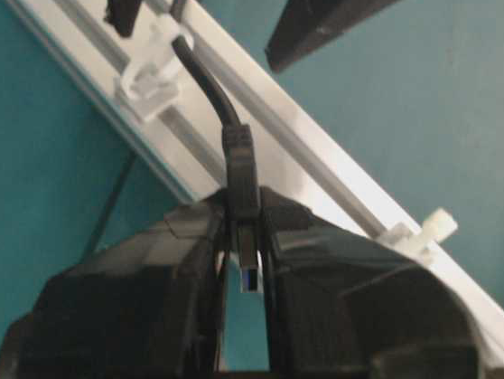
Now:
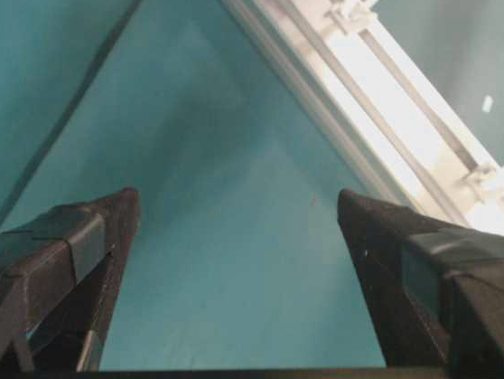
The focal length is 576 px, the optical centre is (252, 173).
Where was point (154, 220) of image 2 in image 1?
out of view
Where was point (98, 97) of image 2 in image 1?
out of view
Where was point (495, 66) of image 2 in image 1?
out of view
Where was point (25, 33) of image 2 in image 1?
out of view
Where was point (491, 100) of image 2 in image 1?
out of view
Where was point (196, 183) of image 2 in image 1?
out of view
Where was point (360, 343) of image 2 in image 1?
out of view
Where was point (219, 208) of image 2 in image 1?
out of view
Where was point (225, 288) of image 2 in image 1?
out of view
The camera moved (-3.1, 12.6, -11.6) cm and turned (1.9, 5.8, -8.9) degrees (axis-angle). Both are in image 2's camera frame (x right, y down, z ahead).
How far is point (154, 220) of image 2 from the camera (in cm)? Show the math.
In image 1: out of view, so can't triangulate
Depth by eye ≈ 28.4 cm
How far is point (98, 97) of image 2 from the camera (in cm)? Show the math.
In image 1: out of view, so can't triangulate
Depth by eye ≈ 30.0 cm
